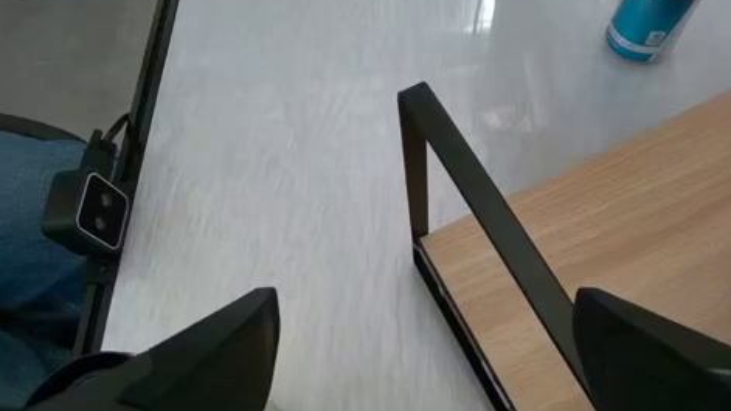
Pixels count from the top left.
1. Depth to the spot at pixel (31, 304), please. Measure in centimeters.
56.0 cm or so.
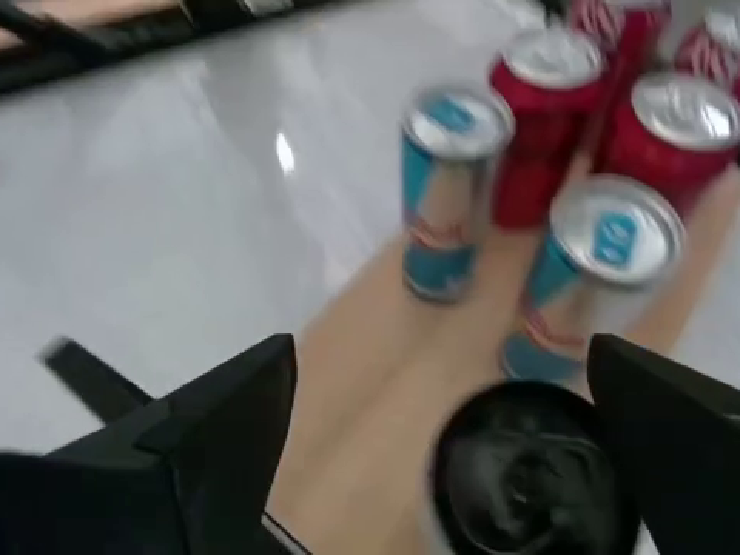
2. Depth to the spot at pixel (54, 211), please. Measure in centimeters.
45.9 cm or so.
